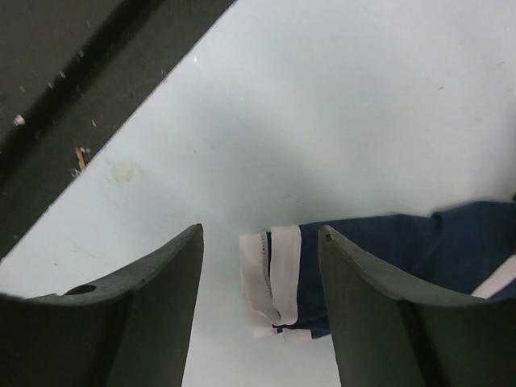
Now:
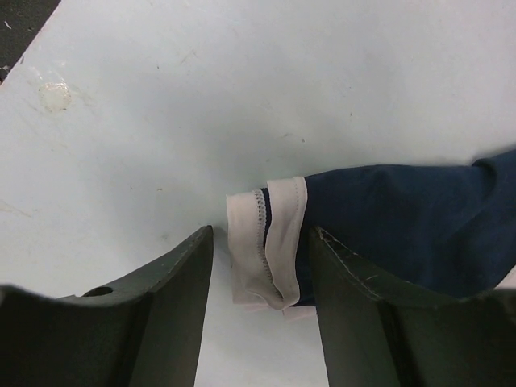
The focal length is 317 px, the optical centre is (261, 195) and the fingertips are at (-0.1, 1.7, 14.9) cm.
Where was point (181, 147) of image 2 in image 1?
[207, 205]
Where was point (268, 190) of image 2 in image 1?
[271, 234]
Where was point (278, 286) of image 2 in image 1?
[278, 307]
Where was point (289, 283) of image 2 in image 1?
[288, 304]
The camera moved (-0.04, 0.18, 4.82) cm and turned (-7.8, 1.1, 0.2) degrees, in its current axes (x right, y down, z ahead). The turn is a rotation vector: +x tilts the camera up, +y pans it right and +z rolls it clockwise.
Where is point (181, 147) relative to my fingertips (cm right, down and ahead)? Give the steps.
In image 1: (207, 205)
Lens distortion: small, but there's too little parallax to triangulate reliably
Depth ≈ 13.6 cm
Right of the camera = (x − centre x) × depth ÷ focal length = (181 − 261) × 13.6 ÷ 317 = -3.4 cm
Down from the camera = (y − centre y) × depth ÷ focal length = (147 − 195) × 13.6 ÷ 317 = -2.1 cm
From the fingertips = (right, down, depth) − fingertips = (-3.4, -2.1, 13.6) − (-0.1, 1.7, 14.9) = (-3.3, -3.8, -1.3) cm
Between the fingers? no
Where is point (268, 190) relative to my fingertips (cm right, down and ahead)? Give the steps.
In image 1: (271, 234)
Lens distortion: small
With the camera's turn undone = (271, 234) rotated by (7.8, -1.1, -0.2) degrees = (265, 191)
Parallax in x = 265 − 268 = -3 px, too small to triangulate
Depth ≈ 14.0 cm
Right of the camera = (x − centre x) × depth ÷ focal length = (268 − 261) × 14.0 ÷ 317 = 0.3 cm
Down from the camera = (y − centre y) × depth ÷ focal length = (190 − 195) × 14.0 ÷ 317 = -0.2 cm
From the fingertips = (right, down, depth) − fingertips = (0.3, -0.2, 14.0) − (-0.1, 1.7, 14.9) = (0.4, -1.9, -0.9) cm
Between the fingers? no
